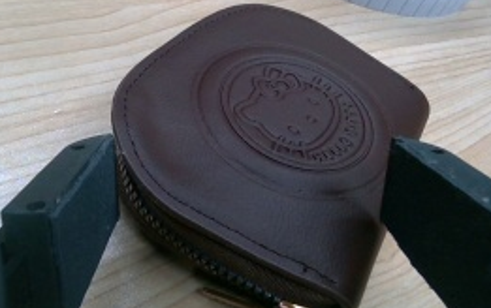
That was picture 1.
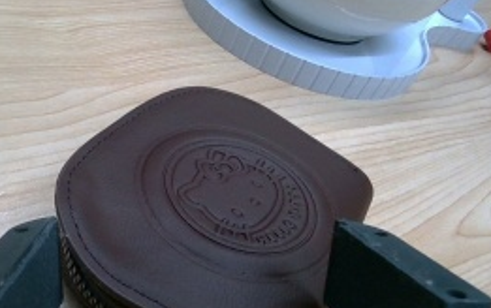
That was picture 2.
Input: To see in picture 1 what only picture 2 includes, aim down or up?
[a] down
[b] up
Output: [b]
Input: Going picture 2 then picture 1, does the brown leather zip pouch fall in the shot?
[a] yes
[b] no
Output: [b]
